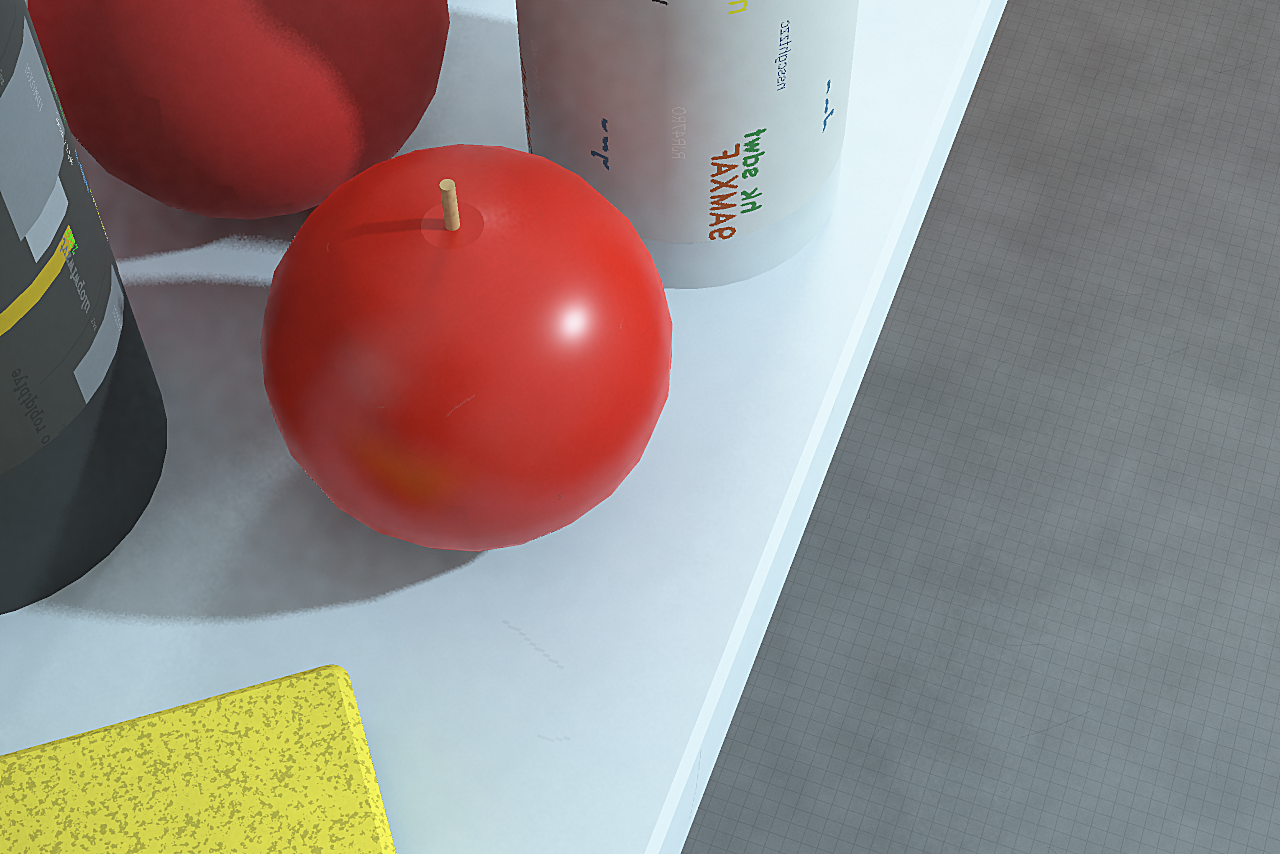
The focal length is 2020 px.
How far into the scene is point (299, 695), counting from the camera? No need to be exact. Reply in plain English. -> The depth of point (299, 695) is 34 cm.
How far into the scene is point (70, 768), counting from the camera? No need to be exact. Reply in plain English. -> The depth of point (70, 768) is 33 cm.
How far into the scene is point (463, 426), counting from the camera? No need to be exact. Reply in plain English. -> The depth of point (463, 426) is 33 cm.
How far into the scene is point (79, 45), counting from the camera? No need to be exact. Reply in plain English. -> The depth of point (79, 45) is 38 cm.
